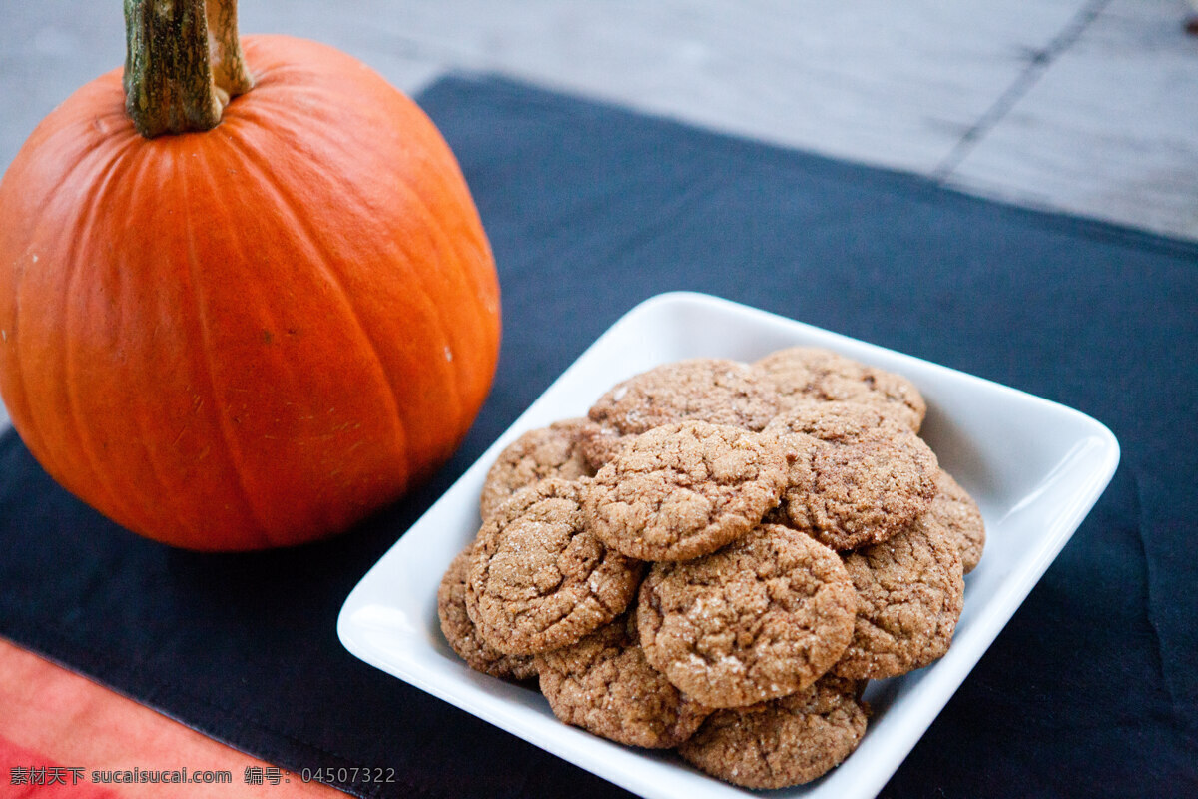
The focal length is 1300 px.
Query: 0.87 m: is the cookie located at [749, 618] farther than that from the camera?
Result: no
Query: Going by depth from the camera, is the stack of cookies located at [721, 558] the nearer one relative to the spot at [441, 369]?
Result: yes
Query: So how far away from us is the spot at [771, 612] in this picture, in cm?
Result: Approximately 37.7 cm.
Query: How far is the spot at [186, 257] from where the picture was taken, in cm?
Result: Around 42.7 cm.
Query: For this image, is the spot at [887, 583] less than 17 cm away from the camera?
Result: no
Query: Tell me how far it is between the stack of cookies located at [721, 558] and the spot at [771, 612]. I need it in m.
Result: Somewhere around 0.023 m.
